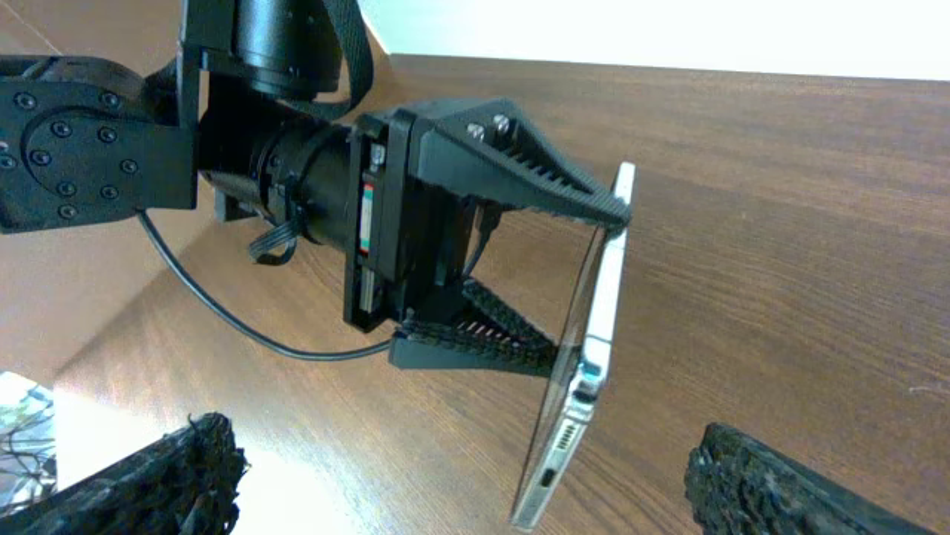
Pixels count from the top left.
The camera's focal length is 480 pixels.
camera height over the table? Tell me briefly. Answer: The camera is at 32.3 cm.
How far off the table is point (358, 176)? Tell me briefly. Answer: It's 23.8 cm up.
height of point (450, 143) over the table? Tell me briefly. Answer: Its height is 24.0 cm.
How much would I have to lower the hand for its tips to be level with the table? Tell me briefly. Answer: The tips are 23.9 cm up.
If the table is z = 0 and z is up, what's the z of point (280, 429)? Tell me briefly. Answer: It's 0.0 cm up.
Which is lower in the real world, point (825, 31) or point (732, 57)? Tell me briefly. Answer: Point (732, 57) is lower.
